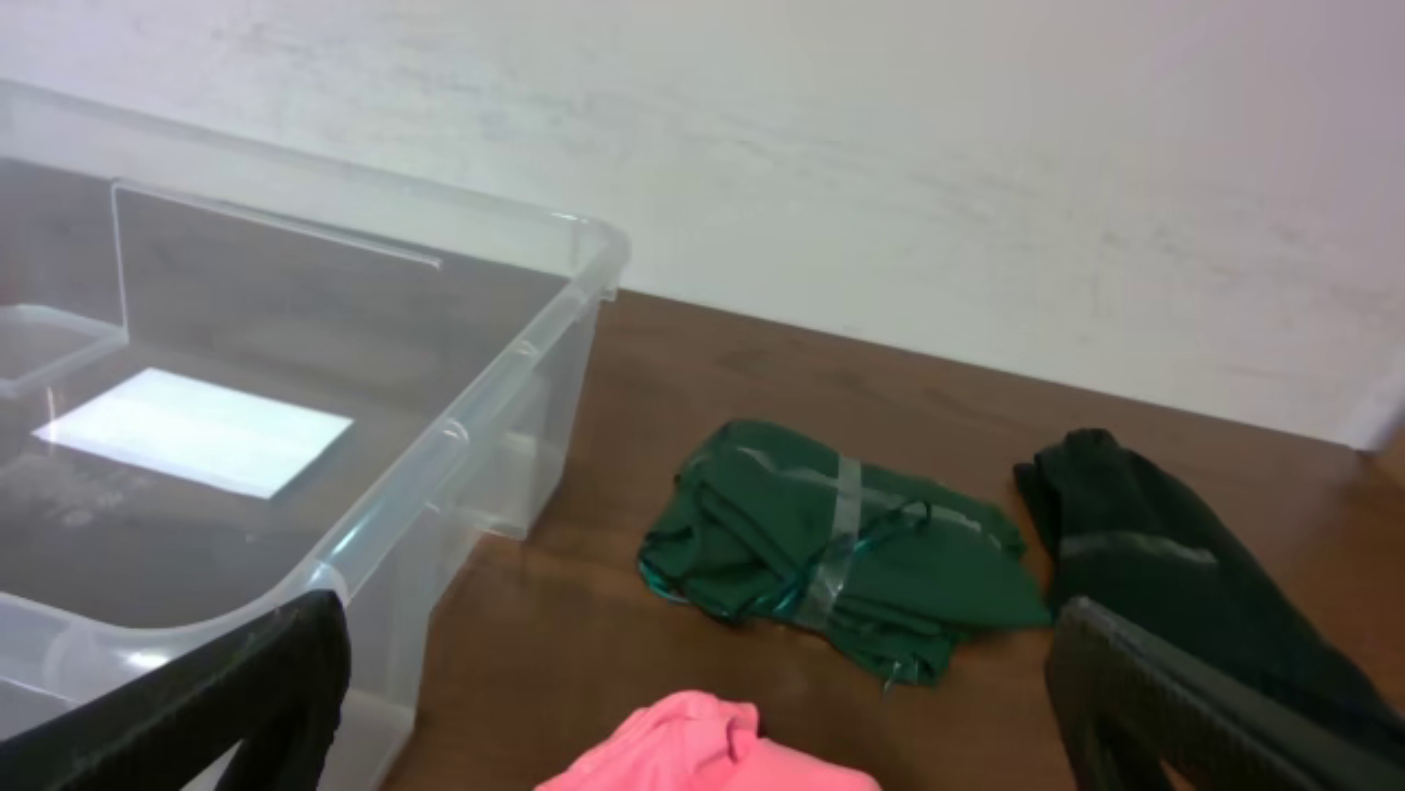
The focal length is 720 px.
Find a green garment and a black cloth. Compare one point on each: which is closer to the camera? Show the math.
Green garment: pixel (743, 539), depth ~ 31.5 cm
Black cloth: pixel (1138, 541), depth ~ 37.3 cm
Depths: 31.5 < 37.3
Answer: green garment
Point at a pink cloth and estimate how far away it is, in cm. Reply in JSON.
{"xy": [686, 745], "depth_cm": 23.2}
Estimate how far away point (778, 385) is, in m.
0.527
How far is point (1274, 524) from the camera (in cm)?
48.8
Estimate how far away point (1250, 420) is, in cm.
62.1
